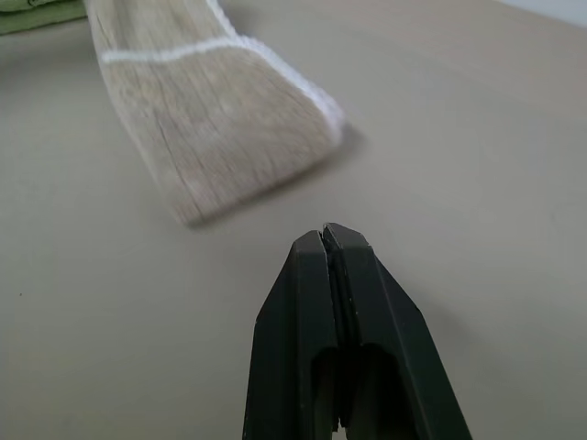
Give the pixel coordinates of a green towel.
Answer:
(37, 14)

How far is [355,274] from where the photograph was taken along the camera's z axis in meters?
0.068

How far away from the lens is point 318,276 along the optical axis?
0.069m

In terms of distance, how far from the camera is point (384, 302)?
0.064 m

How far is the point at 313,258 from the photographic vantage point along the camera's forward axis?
73 millimetres

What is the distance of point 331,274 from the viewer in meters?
0.073
